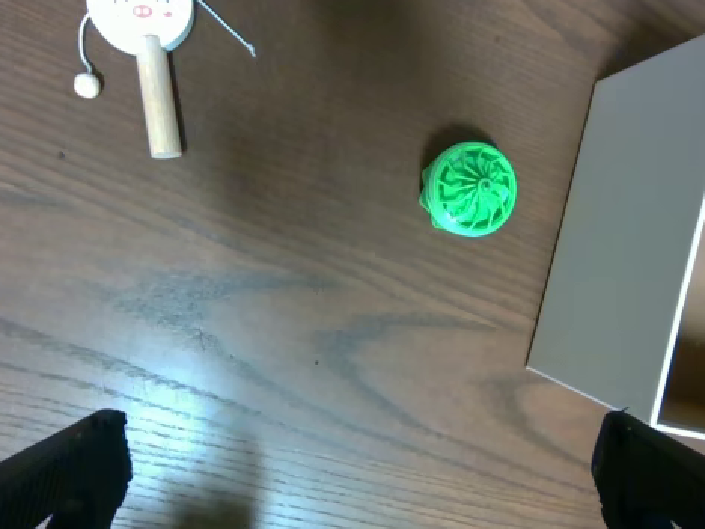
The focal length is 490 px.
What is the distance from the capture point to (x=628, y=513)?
7.9 centimetres

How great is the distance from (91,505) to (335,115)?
0.229m

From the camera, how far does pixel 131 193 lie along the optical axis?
25.5cm

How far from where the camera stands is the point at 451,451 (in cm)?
30.0

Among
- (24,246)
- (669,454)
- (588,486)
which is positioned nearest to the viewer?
(669,454)

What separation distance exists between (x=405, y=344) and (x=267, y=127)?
0.481 ft

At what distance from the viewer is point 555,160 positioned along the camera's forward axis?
0.996ft

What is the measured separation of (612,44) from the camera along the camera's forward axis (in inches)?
12.13

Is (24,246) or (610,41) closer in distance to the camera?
(24,246)

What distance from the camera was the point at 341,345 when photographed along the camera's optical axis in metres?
0.282

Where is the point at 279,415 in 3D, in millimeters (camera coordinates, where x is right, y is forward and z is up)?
(-42, 277, -85)

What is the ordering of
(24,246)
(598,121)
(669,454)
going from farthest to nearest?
(598,121), (24,246), (669,454)

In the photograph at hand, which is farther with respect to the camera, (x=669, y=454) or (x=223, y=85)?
(x=223, y=85)

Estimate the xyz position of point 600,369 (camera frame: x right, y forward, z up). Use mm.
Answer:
(124, 243, -53)

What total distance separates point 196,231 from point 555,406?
245mm

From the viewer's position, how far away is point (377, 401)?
11.35 inches

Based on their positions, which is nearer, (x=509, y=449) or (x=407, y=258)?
(x=407, y=258)

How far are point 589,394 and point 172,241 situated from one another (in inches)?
9.05

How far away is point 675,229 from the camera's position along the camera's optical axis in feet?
0.718

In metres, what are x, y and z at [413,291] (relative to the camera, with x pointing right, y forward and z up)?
(0.036, 0.289, -0.016)

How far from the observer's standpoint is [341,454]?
285 millimetres

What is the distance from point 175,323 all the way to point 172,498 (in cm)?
9.7

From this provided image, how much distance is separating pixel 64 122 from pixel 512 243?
25.8cm
